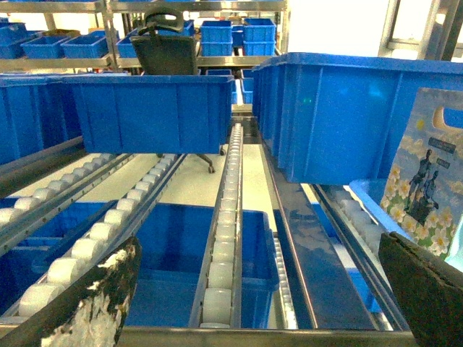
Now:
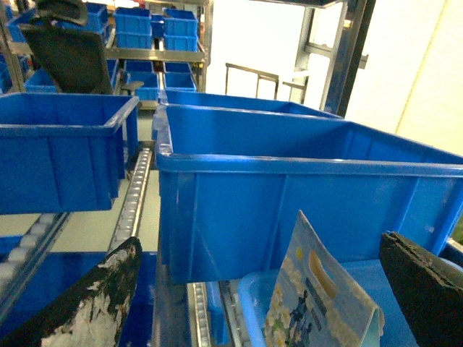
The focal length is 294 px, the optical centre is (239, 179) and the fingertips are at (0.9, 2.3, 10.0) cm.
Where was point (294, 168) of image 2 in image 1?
[408, 66]
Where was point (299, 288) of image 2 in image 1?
[420, 154]
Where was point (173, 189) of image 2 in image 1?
[297, 83]
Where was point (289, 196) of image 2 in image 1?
[402, 98]
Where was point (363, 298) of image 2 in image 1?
out of view
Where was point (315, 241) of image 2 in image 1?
[440, 97]
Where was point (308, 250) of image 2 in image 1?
[431, 112]
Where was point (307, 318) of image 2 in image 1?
[431, 171]
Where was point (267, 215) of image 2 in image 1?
[379, 116]
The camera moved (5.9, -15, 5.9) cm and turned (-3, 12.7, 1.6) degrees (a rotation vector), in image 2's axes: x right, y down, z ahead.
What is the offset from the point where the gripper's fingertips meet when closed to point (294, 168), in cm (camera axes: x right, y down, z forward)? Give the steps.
Match in image 1: (408, 66)
Lens distortion: small
Corrected for the turn = (408, 66) rotated by (3, -12.7, -1.6) degrees = (329, 56)
Shift in y = 56 − 168 = -112 px
Pixels from centre = 56 − 179 = -123 px
Depth = (focal length × move down − pixels from centre × move ahead) / shift = (294 × (-15) − (-123) × 5.9) / (-112) = (-4410 − (-725.7)) / (-112) = -3684.3 / (-112) = 32.9 cm
Right of the camera = (x − centre x) × depth / focal length = (294 − 239) × 32.9 / 294 = 6.2 cm
Down from the camera = (y − centre y) × depth / focal length = (168 − 179) × 32.9 / 294 = -1.2 cm
From the fingertips = (right, down, depth) − fingertips = (6.2, -1.2, 32.9) − (0.9, 2.3, 10.0) = (5.3, -3.5, 22.9) cm
Between the fingers? no
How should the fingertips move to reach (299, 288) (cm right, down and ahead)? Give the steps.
Match in image 1: (420, 154)
Lens distortion: small
Corrected for the turn = (420, 154) rotated by (3, -12.7, -1.6) degrees = (340, 138)
Shift in y = 138 − 288 = -150 px
Pixels from centre = 138 − 179 = -41 px
Depth = (focal length × move down − pixels from centre × move ahead) / shift = (294 × (-15) − (-41) × 5.9) / (-150) = (-4410 − (-241.9)) / (-150) = -4168.1 / (-150) = 27.8 cm
Right of the camera = (x − centre x) × depth / focal length = (299 − 239) × 27.8 / 294 = 5.7 cm
Down from the camera = (y − centre y) × depth / focal length = (288 − 179) × 27.8 / 294 = 10.3 cm
From the fingertips = (right, down, depth) − fingertips = (5.7, 10.3, 27.8) − (0.9, 2.3, 10.0) = (4.8, 8.0, 17.8) cm
Between the fingers? no
